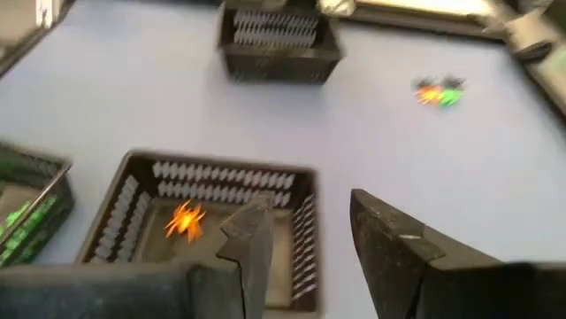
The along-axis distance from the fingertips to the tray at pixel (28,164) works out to 114 millimetres.
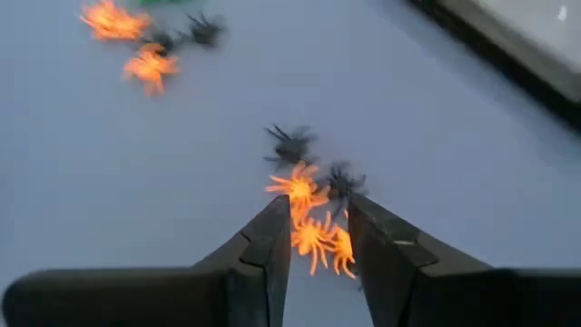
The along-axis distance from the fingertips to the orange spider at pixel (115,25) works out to 134 millimetres.
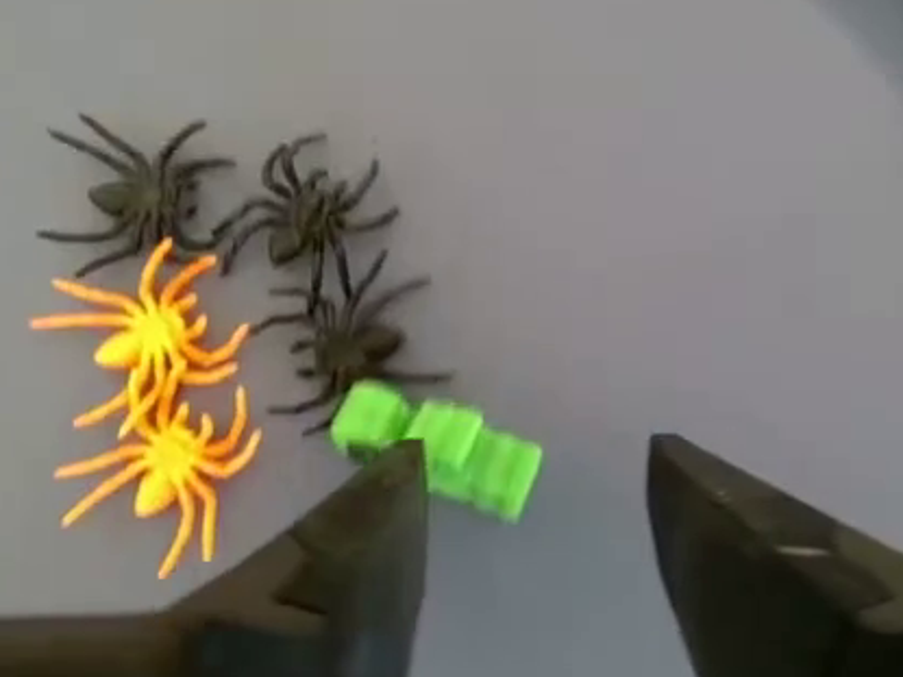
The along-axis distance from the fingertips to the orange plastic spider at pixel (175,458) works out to 12 millimetres.
